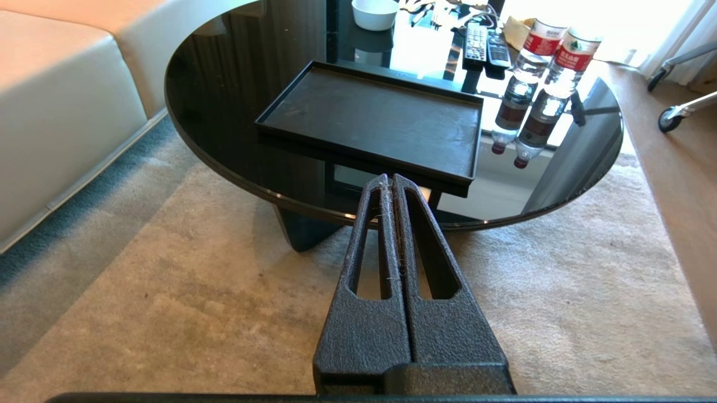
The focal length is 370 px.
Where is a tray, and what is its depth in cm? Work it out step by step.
Pixel: (377, 123)
Edges: (278, 97), (478, 148)
Apparent span = √((478 - 278)² + (148 - 97)²) = 206 px
True span ≈ 36.9 cm
Distance from the camera = focal length · true span / apparent span = 370 · 36.9 / 206 = 66.3 cm
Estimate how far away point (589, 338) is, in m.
0.864
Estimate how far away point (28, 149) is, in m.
0.762
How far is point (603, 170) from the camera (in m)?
0.595
